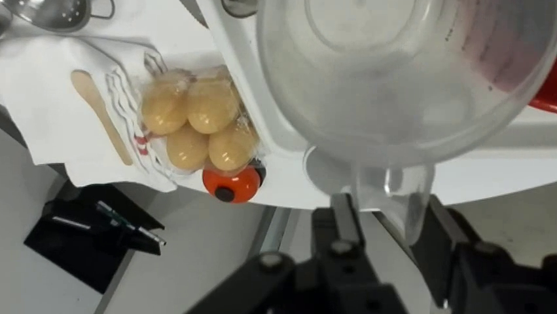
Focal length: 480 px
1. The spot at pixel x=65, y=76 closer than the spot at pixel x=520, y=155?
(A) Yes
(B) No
B
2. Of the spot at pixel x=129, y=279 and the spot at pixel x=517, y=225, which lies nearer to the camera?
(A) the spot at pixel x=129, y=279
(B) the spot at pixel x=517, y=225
A
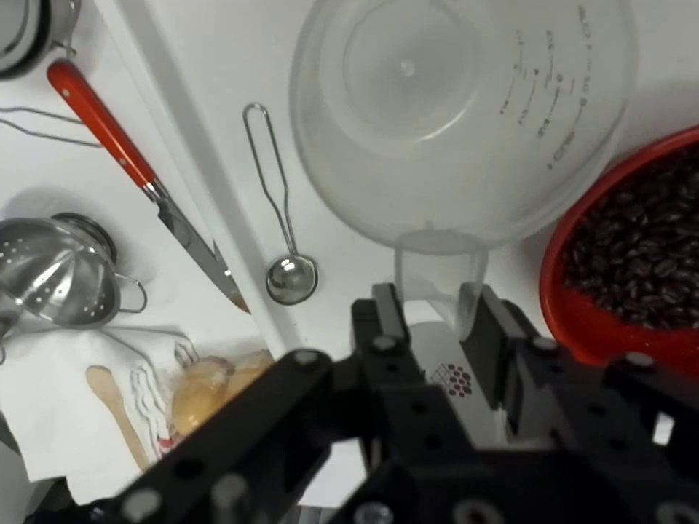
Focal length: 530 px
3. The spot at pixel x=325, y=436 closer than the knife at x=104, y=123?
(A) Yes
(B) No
A
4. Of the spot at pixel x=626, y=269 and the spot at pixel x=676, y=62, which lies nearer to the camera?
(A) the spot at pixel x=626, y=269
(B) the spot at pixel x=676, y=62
B
